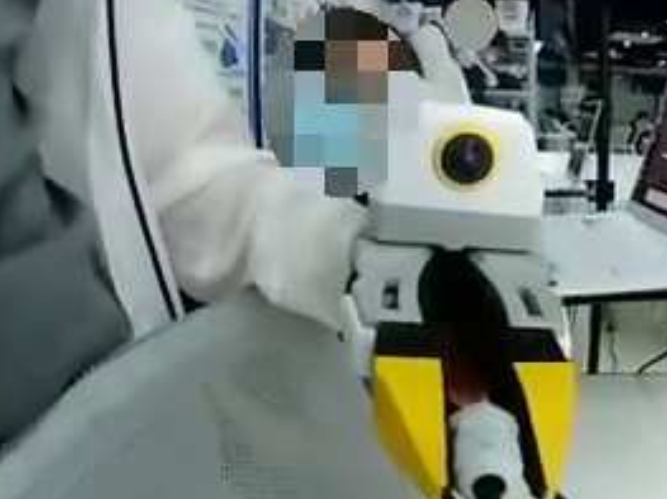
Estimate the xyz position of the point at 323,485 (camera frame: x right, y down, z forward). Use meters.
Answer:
(-0.013, 0.148, 0.320)

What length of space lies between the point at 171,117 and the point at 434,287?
0.735 feet

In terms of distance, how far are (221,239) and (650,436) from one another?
1.463 ft

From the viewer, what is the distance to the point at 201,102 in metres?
0.355

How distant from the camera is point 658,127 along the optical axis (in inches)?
28.87

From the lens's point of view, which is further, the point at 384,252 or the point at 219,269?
the point at 219,269

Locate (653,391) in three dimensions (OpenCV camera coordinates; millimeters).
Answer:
(369, 166, 528)

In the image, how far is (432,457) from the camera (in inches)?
5.66

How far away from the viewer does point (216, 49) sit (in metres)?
2.288

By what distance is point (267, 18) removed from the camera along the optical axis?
2651mm

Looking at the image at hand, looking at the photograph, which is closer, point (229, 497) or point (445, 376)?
point (445, 376)

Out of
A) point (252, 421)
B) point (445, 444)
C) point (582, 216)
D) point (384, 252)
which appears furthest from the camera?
point (582, 216)

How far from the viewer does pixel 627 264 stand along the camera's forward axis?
55.0cm

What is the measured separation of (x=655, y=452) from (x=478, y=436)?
41.6 cm

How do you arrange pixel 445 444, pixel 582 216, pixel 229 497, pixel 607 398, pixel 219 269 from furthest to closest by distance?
pixel 582 216, pixel 607 398, pixel 219 269, pixel 229 497, pixel 445 444

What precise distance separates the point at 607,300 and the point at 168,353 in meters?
0.424

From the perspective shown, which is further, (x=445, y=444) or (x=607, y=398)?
(x=607, y=398)

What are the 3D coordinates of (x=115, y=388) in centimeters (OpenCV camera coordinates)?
(-10.8, 6.1, 23.7)

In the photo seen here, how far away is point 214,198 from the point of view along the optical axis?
0.347m

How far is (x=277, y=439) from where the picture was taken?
0.309 m

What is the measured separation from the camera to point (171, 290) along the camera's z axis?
308 millimetres

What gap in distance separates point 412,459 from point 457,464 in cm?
1.7

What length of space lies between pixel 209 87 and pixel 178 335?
17.8cm
